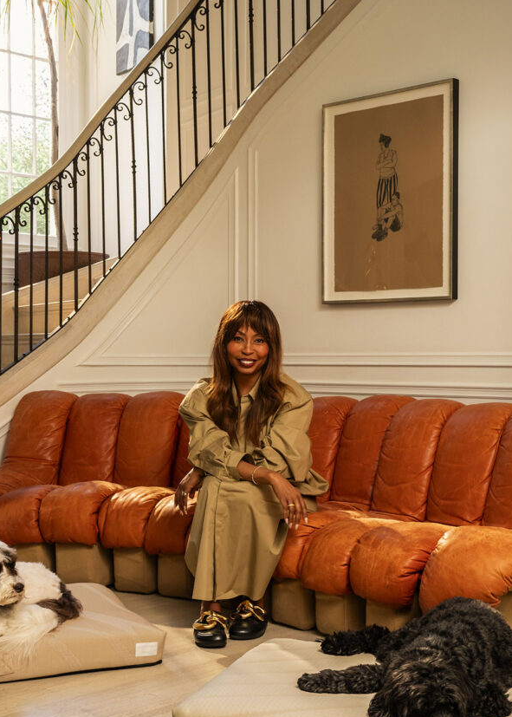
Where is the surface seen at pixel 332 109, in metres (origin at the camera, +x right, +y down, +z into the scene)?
(0.40, -1.32, 5.05)

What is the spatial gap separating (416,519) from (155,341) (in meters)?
2.18

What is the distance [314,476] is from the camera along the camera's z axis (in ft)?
13.0

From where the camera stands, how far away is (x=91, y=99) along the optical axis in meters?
8.58

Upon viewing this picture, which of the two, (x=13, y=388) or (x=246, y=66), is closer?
(x=13, y=388)

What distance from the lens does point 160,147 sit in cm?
766

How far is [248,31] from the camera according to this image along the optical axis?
7075 millimetres

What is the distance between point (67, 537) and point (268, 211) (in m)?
2.16

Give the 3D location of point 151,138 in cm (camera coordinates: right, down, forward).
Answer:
(-85, -179, 769)

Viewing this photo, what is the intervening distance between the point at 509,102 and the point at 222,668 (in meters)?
2.84

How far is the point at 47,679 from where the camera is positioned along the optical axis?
3201mm

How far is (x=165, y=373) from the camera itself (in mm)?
5585

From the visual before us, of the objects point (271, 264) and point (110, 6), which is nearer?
point (271, 264)

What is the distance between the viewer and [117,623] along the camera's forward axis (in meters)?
3.36

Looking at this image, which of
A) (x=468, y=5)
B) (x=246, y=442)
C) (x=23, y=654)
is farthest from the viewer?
(x=468, y=5)

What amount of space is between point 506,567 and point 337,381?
210cm

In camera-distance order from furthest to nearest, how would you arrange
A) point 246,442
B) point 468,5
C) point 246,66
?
point 246,66 > point 468,5 > point 246,442

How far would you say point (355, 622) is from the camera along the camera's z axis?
359 cm

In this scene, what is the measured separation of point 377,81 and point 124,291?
6.10ft

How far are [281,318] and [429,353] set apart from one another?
0.98 m

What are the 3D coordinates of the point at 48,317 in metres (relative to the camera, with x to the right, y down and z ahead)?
(-1.36, -0.27, 6.14)

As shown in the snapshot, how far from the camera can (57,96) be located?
8307mm

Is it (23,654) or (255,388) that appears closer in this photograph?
(23,654)
